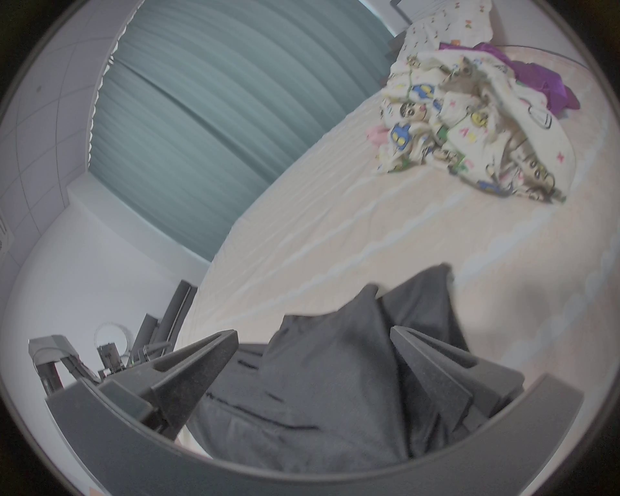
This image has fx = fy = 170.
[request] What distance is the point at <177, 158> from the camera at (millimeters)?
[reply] Close to 1272 mm.
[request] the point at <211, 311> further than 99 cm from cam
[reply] No.
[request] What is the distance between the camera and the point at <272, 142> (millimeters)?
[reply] Its depth is about 1253 mm.
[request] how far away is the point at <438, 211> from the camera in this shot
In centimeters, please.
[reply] The depth is 15.3 cm.
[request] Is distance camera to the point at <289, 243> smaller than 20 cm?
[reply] No.
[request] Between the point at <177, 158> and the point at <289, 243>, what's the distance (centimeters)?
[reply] Best guess: 179.6 cm.
